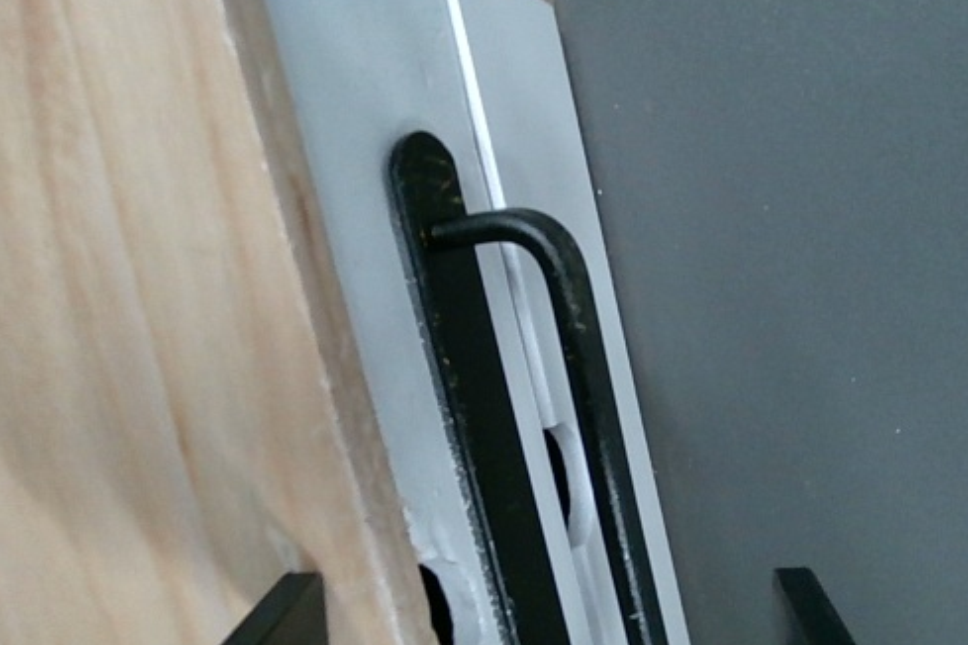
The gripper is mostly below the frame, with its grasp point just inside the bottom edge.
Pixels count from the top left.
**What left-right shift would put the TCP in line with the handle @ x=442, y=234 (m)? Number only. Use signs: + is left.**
0.025

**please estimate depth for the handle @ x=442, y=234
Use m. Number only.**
0.171

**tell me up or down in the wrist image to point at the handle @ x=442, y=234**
up

